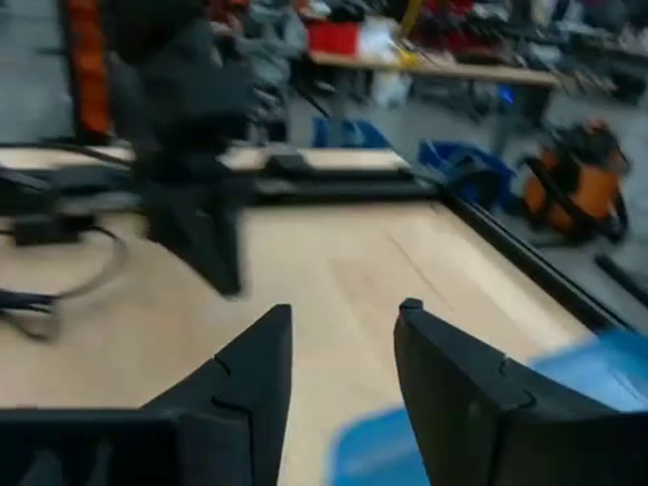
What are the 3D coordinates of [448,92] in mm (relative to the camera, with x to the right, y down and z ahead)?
(1265, -1532, 4543)

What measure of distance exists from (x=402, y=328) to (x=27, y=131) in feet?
8.66

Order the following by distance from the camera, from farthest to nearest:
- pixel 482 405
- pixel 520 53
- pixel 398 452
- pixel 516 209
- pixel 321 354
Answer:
pixel 520 53 > pixel 516 209 > pixel 321 354 > pixel 398 452 > pixel 482 405

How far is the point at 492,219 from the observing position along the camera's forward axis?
52.0cm

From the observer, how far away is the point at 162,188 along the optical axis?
275 millimetres

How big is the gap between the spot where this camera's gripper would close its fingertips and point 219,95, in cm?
20.5

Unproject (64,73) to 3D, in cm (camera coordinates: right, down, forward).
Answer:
(-120.6, -78.6, 195.6)

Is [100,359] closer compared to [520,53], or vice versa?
[100,359]

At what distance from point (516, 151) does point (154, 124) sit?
10.368 ft

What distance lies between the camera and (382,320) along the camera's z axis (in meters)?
0.36

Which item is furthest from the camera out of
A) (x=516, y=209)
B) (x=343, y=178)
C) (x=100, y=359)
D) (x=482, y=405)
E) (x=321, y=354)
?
(x=516, y=209)

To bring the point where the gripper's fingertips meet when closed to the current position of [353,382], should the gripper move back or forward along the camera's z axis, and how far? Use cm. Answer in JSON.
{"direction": "forward", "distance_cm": 19.4}

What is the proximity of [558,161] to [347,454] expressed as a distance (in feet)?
8.05

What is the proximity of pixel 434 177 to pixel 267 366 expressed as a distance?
553 mm

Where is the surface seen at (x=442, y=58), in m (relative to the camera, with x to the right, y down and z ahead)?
(0.589, -0.924, 2.235)

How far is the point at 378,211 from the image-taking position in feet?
1.76

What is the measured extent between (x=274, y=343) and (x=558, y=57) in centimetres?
392.9

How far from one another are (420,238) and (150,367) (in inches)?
12.41

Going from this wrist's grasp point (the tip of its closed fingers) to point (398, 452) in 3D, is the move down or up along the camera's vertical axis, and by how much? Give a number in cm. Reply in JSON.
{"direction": "down", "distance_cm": 10.3}

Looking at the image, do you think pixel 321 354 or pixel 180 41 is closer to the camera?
pixel 180 41

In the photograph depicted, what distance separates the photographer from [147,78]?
0.28 metres

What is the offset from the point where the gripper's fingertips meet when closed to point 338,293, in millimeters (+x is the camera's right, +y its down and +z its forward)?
(8, 25, 277)

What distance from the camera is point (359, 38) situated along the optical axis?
6.609ft

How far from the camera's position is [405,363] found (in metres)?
0.10

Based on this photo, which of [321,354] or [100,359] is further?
[321,354]

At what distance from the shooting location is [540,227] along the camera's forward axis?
2.40 m

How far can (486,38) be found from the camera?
279.1cm
